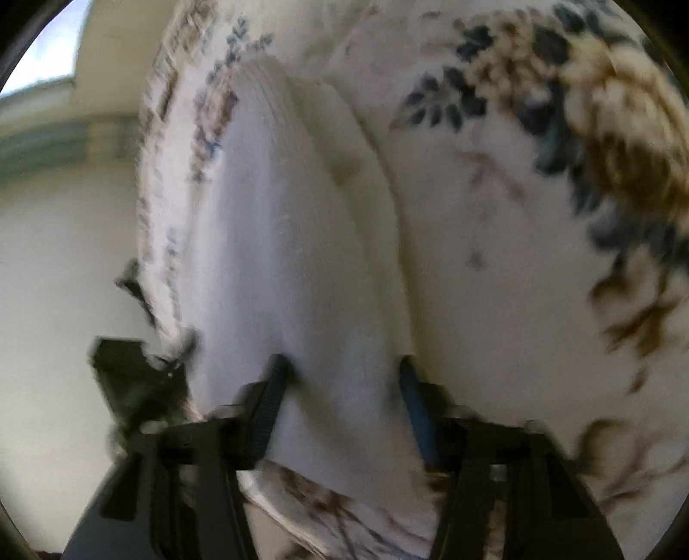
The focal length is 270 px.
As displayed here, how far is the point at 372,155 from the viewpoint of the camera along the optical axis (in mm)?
107

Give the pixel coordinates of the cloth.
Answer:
(284, 258)

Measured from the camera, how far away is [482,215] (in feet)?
0.28

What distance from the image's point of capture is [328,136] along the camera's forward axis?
0.363ft

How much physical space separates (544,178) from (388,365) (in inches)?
3.84

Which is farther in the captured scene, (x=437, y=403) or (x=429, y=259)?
(x=429, y=259)

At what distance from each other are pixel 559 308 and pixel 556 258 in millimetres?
18

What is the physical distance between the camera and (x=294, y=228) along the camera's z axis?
10.8cm

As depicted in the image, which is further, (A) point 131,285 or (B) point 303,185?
(A) point 131,285

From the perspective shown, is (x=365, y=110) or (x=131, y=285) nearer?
(x=365, y=110)

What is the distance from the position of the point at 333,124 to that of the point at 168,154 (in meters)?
0.36

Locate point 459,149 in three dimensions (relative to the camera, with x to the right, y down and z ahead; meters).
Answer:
(0.045, -0.053, 0.083)

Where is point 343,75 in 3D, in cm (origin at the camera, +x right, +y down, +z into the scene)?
(0.1, -11.0, 10.3)

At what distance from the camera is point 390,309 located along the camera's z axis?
110mm

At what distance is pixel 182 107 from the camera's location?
0.849 ft

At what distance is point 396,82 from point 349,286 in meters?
0.10

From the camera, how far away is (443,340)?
0.346 feet

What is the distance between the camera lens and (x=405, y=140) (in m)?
0.10
